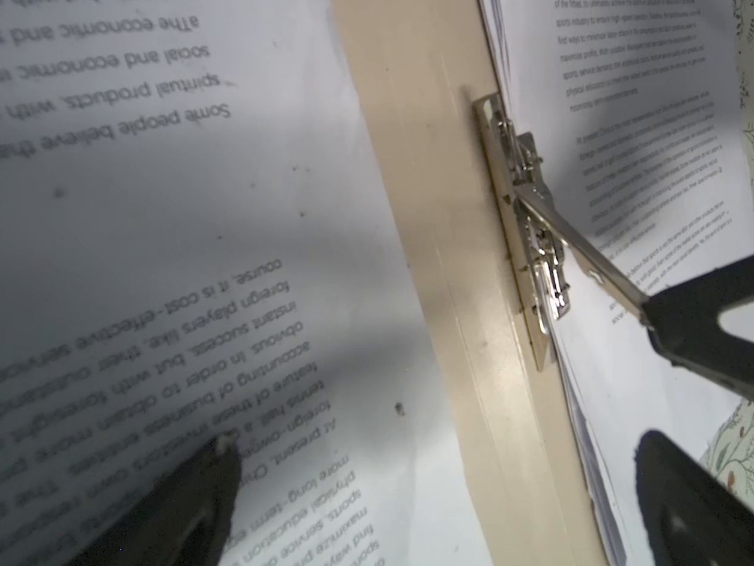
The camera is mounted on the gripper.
Query: Horizontal and vertical move so the jaws point at the sheet located at column 133, row 279?
Result: 2.5 in to the left and 1.6 in up should do it.
Query: What advance is still needed to bring the fingertips level with the sheet located at column 133, row 279?
Result: The sheet located at column 133, row 279: 0.4 in.
